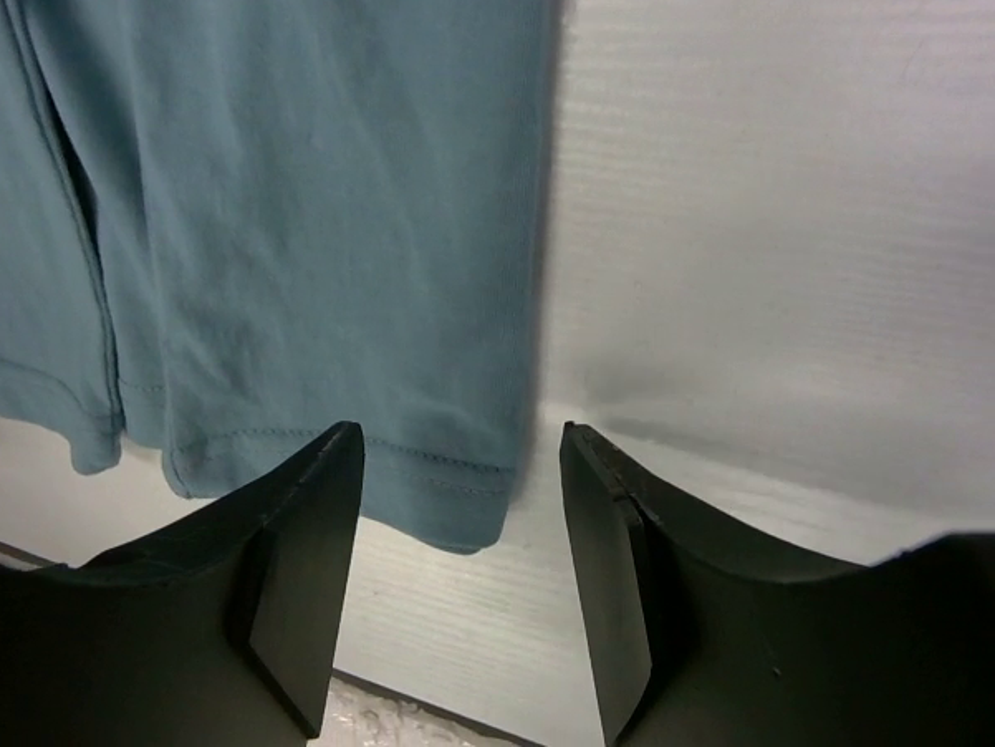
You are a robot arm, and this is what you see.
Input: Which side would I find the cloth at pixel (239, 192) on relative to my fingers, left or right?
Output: Left
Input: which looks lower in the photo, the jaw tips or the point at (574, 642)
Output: The point at (574, 642)
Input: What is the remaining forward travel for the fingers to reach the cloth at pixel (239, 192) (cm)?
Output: 5.8 cm
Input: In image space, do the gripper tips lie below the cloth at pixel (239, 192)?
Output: Yes
